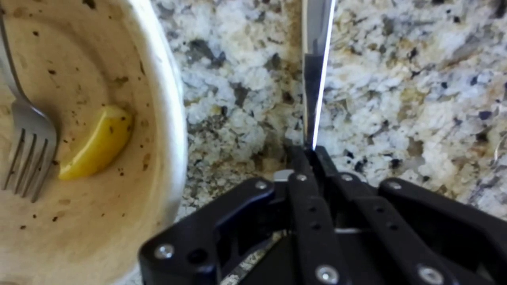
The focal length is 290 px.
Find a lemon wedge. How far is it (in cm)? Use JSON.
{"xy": [90, 157], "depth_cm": 16.2}
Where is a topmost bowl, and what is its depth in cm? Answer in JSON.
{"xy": [94, 60], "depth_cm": 15.5}
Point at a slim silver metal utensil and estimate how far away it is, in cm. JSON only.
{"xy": [317, 18], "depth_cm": 14.3}
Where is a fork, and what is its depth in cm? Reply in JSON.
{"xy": [36, 137], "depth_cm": 17.3}
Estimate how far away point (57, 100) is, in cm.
16.5
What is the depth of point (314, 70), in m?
0.151
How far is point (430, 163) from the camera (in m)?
0.167
